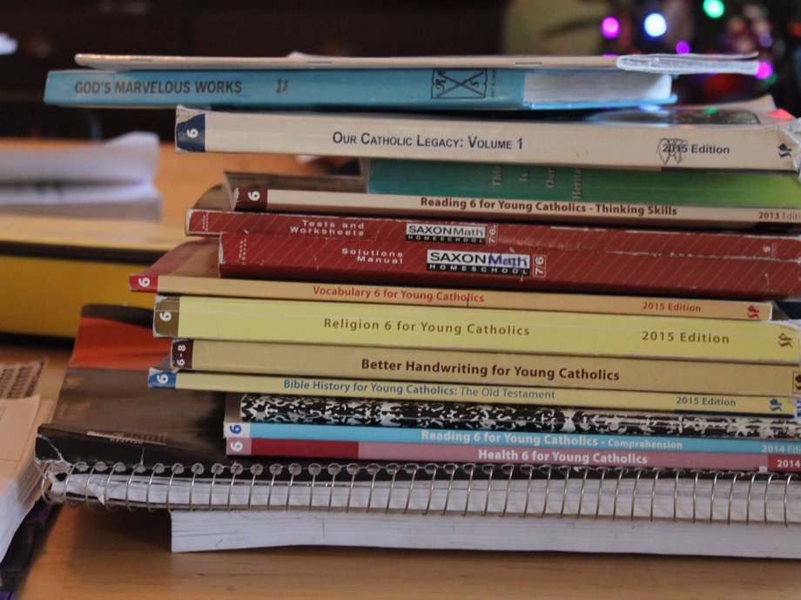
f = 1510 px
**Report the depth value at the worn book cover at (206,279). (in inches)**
24.8 inches.

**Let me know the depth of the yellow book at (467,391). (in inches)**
25.1 inches.

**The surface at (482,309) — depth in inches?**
24.9 inches.

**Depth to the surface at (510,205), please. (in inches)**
25.1 inches.

